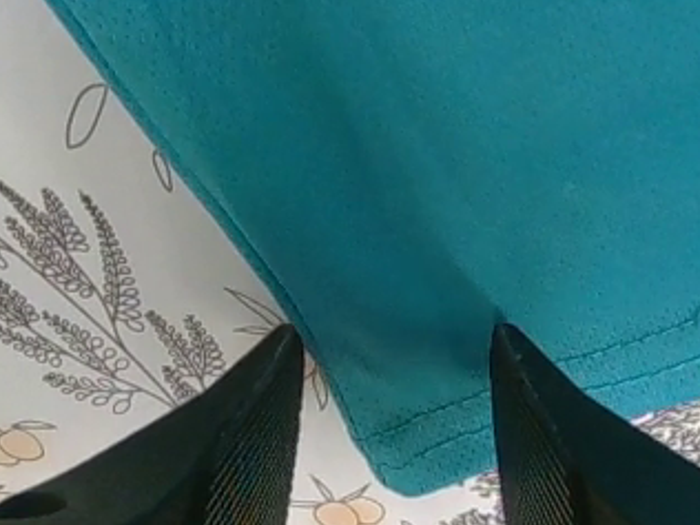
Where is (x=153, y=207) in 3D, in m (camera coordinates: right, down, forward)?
(-0.030, -0.009, 0.137)

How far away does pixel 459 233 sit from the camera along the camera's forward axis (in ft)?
0.444

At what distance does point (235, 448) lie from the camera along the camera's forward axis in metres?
0.094

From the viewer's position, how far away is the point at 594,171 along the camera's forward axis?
0.418 ft

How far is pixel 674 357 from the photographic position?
0.486 feet

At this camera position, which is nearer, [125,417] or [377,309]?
[377,309]

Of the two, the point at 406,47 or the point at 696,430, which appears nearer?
the point at 406,47

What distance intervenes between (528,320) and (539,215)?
21mm

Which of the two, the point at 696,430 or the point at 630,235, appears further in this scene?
the point at 696,430

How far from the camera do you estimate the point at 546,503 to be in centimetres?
8.9

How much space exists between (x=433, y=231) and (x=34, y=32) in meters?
0.064

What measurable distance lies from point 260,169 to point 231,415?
41mm

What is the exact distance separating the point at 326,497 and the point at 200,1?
0.357 ft

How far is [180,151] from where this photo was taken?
128 millimetres

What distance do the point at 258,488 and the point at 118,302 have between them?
2.28 inches

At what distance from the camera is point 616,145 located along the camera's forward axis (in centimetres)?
12.4

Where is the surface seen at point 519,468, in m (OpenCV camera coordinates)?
(0.022, 0.026, 0.111)

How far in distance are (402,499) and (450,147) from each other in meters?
0.086

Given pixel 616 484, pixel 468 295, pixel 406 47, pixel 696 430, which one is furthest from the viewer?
pixel 696 430

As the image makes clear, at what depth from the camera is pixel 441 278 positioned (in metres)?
0.141

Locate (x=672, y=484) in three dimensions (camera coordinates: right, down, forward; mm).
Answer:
(30, 21, 80)

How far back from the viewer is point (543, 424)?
0.318 ft

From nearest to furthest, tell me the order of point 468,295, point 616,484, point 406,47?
point 616,484, point 406,47, point 468,295
